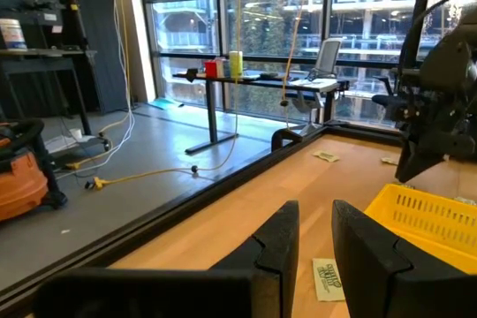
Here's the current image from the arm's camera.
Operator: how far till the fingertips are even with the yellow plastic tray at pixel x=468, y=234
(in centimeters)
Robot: 20.9 centimeters
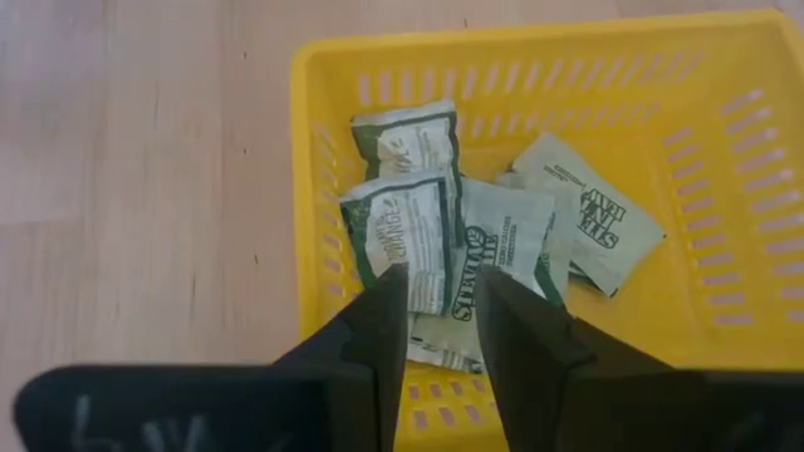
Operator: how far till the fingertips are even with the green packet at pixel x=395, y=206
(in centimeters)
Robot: 3.0 centimeters
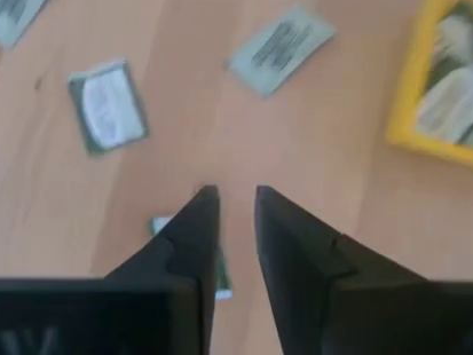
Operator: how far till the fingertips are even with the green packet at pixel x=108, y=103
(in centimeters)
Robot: 12.2 centimeters
